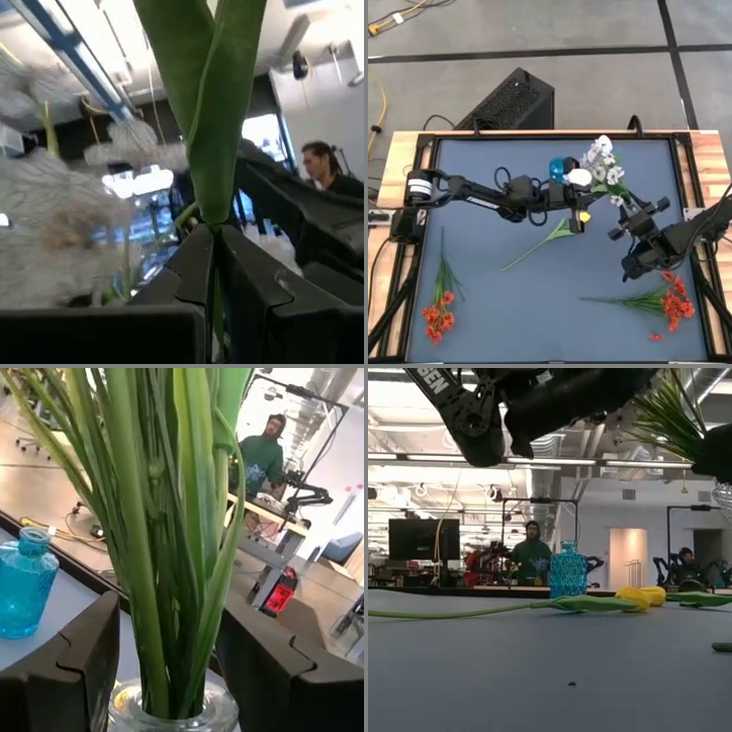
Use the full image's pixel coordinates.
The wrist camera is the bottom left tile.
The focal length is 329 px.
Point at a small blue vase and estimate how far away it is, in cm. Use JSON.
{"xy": [18, 587], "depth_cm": 31.6}
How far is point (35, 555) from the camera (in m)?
0.32
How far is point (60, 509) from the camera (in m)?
3.16
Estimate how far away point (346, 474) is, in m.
3.65
